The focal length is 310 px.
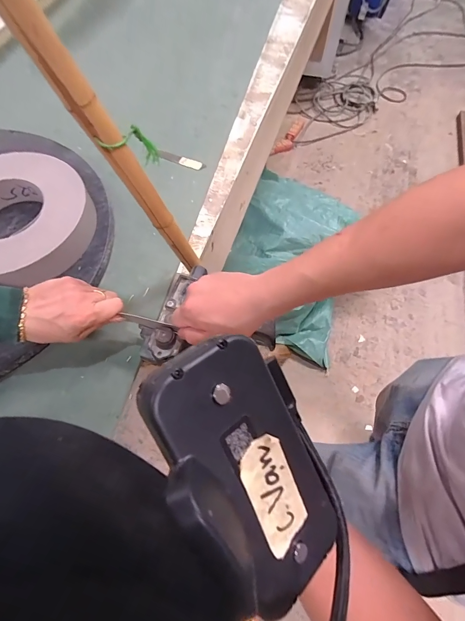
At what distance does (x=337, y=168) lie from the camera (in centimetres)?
168.6

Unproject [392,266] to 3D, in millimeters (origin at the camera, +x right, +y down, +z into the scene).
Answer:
(139, -38, 269)

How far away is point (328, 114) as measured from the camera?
1.870 meters

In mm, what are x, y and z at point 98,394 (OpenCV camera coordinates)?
(-172, 107, 395)

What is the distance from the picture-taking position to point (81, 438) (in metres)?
0.086

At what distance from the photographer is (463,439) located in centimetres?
35.1

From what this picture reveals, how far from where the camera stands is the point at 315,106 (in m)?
1.896

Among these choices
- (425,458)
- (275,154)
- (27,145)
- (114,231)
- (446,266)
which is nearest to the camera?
(446,266)

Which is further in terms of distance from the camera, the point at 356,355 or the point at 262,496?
the point at 356,355

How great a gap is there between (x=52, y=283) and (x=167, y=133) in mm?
405

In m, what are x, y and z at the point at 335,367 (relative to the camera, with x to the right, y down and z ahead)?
(0.399, 0.219, 1.198)

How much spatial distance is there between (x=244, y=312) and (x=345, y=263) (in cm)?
10.4

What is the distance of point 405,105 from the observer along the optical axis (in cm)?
195.7

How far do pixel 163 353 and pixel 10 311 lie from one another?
167 millimetres

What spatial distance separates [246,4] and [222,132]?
0.523m

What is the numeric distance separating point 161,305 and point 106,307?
0.338 ft

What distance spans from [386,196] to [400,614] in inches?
68.88

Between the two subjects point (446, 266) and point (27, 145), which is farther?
point (27, 145)

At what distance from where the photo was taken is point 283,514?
0.120 metres

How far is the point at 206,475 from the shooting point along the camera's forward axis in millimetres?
104

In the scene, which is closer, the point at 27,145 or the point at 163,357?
the point at 163,357

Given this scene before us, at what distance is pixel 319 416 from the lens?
1119mm

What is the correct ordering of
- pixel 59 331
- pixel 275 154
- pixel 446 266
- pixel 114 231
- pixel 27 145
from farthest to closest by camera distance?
1. pixel 275 154
2. pixel 27 145
3. pixel 114 231
4. pixel 59 331
5. pixel 446 266
